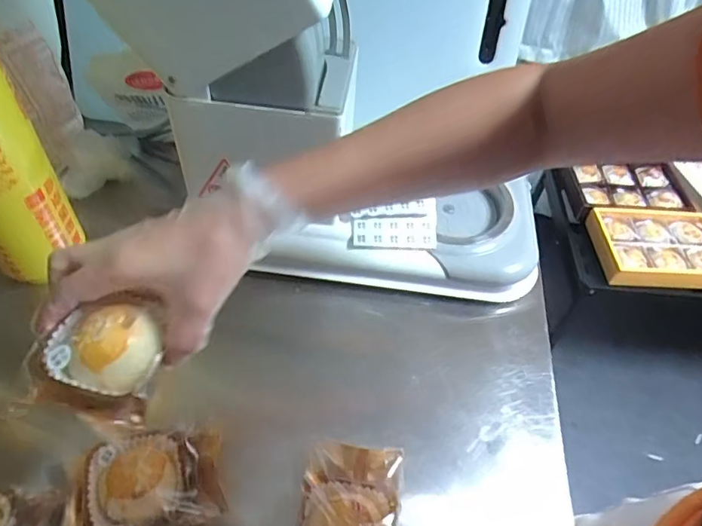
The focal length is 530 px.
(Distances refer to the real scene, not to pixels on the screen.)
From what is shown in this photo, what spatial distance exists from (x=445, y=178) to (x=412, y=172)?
0.025 metres

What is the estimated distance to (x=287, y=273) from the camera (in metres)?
0.565

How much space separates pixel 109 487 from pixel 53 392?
125 mm

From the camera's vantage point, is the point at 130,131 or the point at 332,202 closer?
the point at 332,202

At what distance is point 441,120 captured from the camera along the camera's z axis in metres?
0.337

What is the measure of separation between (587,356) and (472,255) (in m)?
1.148

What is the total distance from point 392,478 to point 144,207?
45.9cm

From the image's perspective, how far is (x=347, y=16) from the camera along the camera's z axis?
481mm

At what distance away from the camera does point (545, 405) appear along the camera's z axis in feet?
1.689

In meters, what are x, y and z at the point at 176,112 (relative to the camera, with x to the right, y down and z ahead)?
(-0.154, -0.133, 0.470)

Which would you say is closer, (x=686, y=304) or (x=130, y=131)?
(x=130, y=131)

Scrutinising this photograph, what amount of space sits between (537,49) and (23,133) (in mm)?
1211

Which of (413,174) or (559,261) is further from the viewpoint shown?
(559,261)

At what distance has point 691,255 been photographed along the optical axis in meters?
1.160

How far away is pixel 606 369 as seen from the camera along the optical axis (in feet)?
5.013

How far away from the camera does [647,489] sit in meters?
1.393

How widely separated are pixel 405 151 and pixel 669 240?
1.093 metres

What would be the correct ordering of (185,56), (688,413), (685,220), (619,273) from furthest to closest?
(688,413) > (685,220) > (619,273) > (185,56)

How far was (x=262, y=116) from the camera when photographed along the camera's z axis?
45.8cm

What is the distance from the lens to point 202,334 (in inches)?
12.65

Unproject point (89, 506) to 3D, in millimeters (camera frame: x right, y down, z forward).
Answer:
(-194, 180, 395)

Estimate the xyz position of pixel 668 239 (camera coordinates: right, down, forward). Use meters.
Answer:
(0.716, -0.054, 1.196)

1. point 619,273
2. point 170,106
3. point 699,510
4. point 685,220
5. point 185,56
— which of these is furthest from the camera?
point 685,220
